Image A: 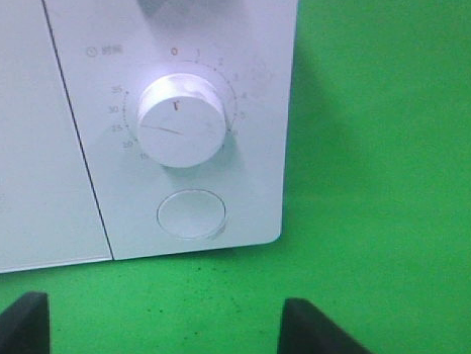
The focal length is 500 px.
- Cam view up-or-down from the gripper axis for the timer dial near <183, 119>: up
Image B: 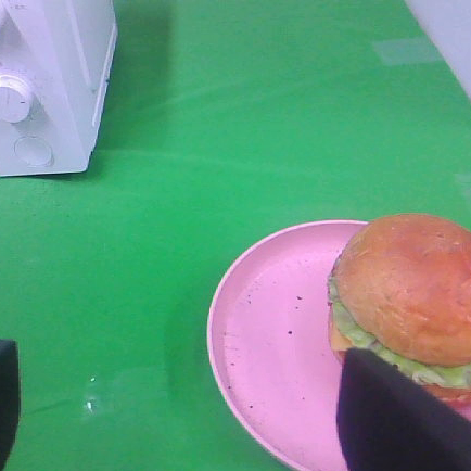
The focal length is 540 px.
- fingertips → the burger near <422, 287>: 0.23 m
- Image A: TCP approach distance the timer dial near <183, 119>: 0.10 m
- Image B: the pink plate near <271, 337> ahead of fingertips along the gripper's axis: 0.25 m
